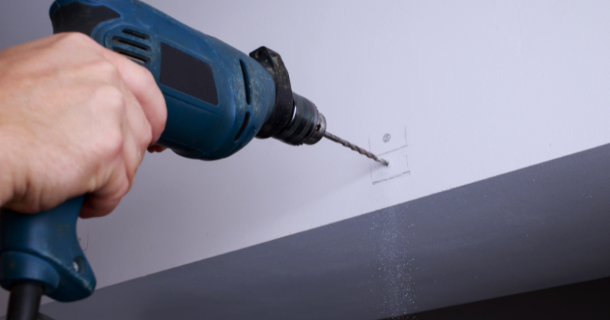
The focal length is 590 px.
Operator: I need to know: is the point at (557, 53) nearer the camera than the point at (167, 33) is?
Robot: no
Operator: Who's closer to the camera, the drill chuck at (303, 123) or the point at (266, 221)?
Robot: the drill chuck at (303, 123)
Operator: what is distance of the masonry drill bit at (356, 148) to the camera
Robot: 60.1 centimeters
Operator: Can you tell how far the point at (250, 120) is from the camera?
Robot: 45.9 centimeters
